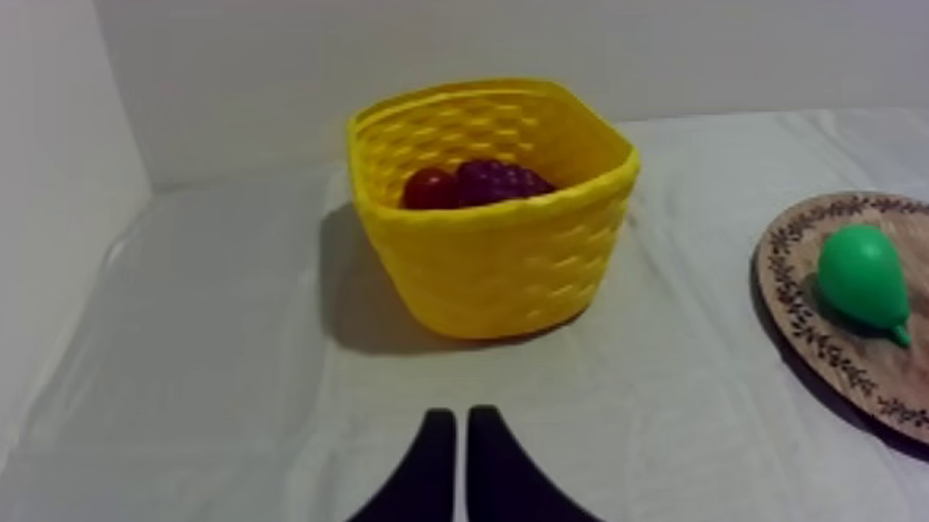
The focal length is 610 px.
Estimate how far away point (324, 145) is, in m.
0.71
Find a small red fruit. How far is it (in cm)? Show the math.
Pixel: (429, 194)
Edges: (404, 188), (456, 188)
Apparent span = 456 − 404 = 52 px
Physical span ≈ 4.7 cm
Depth = focal length × physical span / apparent span = 610 × 4.7 / 52 = 55.1 cm
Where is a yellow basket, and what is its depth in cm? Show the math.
Pixel: (495, 268)
Edges: (363, 224), (628, 191)
Apparent span = √((628 − 363)² + (224 − 191)²) = 267 px
Physical span ≈ 16.8 cm
Depth = focal length × physical span / apparent span = 610 × 16.8 / 267 = 38.4 cm
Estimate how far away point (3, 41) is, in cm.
41.5
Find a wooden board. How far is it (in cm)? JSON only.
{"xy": [906, 385], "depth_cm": 31.6}
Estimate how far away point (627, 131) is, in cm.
67.4
